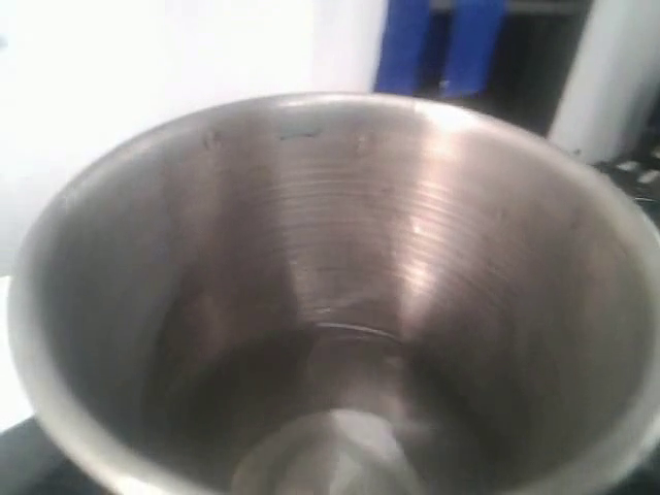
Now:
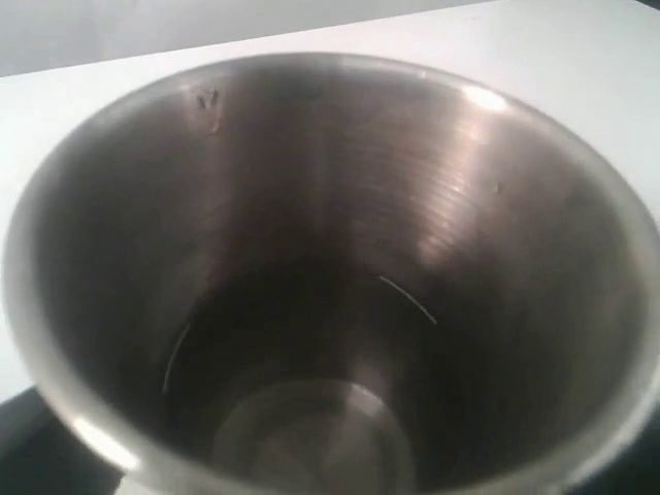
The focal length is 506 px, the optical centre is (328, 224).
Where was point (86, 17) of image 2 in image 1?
[16, 235]
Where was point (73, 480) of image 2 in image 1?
on the gripper
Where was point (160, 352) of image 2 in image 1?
on the gripper
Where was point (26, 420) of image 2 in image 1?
on the gripper
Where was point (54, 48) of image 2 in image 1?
out of view
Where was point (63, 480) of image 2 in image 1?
on the gripper
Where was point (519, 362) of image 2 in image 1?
on the gripper
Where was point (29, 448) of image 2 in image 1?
on the gripper
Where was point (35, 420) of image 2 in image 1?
on the gripper
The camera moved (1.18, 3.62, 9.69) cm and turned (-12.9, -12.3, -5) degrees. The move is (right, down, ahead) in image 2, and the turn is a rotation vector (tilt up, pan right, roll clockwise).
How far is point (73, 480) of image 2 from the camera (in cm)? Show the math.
Match in image 1: it moves with the camera, so can't triangulate
Depth by eye ≈ 8.1 cm
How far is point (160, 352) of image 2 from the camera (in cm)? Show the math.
Match in image 1: it moves with the camera, so can't triangulate
Depth by eye ≈ 11.4 cm
